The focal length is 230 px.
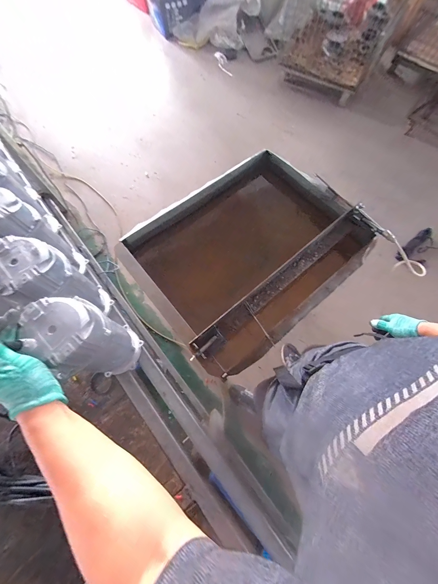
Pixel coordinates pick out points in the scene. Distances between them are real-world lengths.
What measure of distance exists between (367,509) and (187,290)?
820mm

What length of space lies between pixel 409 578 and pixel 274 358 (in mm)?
1355

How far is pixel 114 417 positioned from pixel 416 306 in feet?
6.944

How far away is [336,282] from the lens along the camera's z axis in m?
0.751

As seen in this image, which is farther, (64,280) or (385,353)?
(64,280)

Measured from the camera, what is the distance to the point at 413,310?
1757 mm

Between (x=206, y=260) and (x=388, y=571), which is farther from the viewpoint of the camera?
(x=206, y=260)

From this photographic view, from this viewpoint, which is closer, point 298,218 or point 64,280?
point 64,280

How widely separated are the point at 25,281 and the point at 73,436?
0.281m

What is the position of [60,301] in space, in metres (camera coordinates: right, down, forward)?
(-0.279, 0.016, 0.408)

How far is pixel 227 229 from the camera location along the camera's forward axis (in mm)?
1022

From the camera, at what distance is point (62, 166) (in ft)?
6.624

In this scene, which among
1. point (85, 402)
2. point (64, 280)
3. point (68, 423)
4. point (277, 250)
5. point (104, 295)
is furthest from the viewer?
point (277, 250)

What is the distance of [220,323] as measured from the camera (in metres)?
0.713

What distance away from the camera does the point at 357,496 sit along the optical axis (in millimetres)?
195

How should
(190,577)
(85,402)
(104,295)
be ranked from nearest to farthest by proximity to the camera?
1. (190,577)
2. (85,402)
3. (104,295)

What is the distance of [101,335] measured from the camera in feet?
1.394

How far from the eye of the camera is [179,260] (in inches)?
37.26

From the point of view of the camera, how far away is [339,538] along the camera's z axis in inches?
7.49

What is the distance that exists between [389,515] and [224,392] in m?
1.231

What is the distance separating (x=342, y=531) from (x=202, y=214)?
3.104ft

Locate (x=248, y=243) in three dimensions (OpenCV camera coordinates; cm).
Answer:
(13.3, -22.1, 106.2)

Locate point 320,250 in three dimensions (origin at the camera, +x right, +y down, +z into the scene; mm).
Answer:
(347, -141, 788)
